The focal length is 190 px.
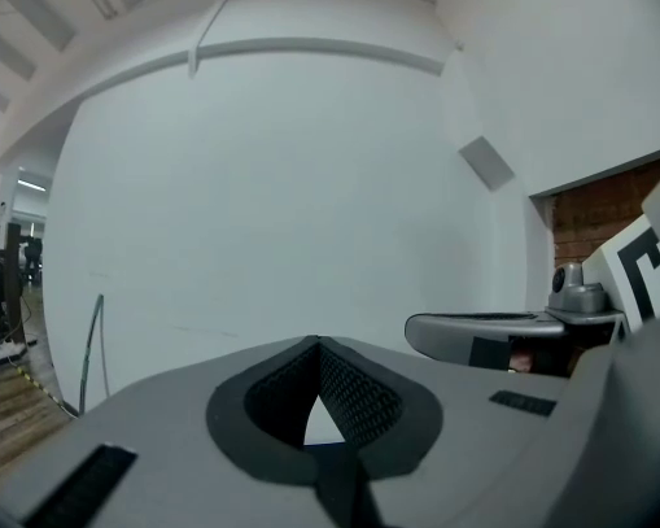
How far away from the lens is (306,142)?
59.7 cm

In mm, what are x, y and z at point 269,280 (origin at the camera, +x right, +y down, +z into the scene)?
(-192, 55, 601)

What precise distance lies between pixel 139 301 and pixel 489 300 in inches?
54.50

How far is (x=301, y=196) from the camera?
0.60 metres

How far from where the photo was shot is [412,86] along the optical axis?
642mm

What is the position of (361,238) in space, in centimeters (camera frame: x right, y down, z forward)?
(10.2, -8.4, 63.1)

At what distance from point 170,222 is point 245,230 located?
0.29 metres

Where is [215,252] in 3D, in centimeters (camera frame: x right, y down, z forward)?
(-37.1, -3.3, 57.6)

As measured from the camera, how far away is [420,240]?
2.160ft

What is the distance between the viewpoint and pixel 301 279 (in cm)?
61.3

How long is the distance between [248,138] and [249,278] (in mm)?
492

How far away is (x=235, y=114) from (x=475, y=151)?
943 mm

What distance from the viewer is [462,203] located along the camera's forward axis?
68.0cm

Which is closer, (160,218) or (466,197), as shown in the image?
(160,218)

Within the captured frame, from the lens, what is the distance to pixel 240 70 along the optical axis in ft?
1.79

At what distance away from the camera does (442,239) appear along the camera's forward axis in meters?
0.67

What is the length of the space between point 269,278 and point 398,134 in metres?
0.71

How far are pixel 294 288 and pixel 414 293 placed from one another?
0.41m

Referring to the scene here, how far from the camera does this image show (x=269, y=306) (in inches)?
23.76

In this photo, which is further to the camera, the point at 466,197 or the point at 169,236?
the point at 466,197
